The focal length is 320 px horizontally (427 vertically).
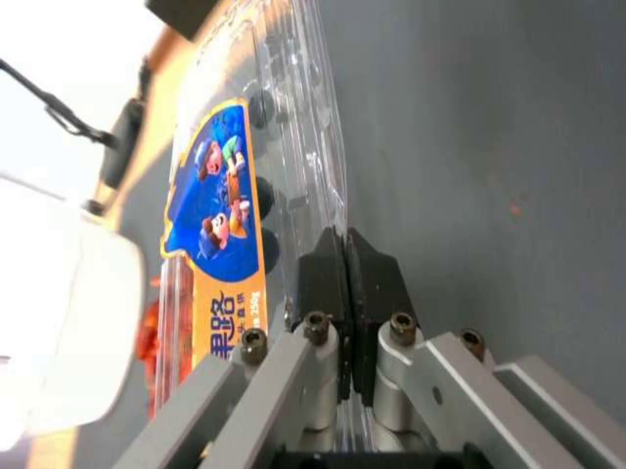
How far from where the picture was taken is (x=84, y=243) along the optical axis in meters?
0.373

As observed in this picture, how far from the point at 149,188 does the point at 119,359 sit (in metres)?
0.211

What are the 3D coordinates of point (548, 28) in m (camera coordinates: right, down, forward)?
(0.114, -0.076, 0.150)

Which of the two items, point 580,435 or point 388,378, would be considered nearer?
point 580,435

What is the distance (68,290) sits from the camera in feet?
1.101

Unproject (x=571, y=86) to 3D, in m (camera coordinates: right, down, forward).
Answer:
(0.115, -0.051, 0.138)

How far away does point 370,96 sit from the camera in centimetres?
22.0

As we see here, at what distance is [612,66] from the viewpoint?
0.425 ft

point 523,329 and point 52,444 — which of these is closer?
point 523,329

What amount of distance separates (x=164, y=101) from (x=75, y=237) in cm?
27.5

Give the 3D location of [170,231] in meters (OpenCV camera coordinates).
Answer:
(-0.069, -0.002, 0.153)

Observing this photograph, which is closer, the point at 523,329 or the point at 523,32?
the point at 523,329

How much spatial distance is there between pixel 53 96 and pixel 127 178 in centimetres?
19.4

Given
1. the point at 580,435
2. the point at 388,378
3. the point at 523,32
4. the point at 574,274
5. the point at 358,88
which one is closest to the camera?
the point at 580,435

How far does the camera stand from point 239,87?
0.165m

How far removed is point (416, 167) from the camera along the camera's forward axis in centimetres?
18.3

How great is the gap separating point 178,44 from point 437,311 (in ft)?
2.011

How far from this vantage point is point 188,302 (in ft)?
0.466

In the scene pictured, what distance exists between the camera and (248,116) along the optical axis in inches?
6.22

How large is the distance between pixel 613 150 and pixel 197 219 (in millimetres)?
177

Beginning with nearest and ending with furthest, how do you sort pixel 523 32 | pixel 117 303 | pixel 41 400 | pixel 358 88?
pixel 523 32
pixel 358 88
pixel 41 400
pixel 117 303

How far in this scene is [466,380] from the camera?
2.63 inches

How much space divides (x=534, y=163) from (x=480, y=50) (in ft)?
0.198
